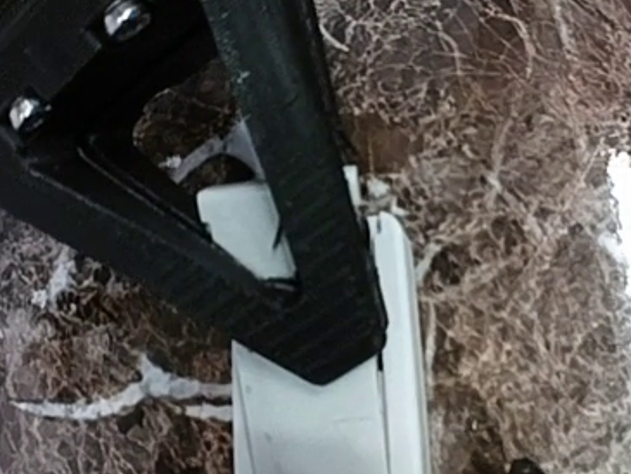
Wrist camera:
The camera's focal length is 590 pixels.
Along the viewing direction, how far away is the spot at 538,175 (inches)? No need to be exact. Approximately 5 inches
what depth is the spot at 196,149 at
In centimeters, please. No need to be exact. Approximately 16 centimeters
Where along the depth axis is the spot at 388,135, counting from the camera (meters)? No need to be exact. Approximately 0.14 meters
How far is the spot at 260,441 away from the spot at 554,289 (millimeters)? Approximately 68 millimeters
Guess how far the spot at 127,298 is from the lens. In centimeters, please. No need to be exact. Approximately 15 centimeters
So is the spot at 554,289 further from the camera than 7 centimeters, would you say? Yes
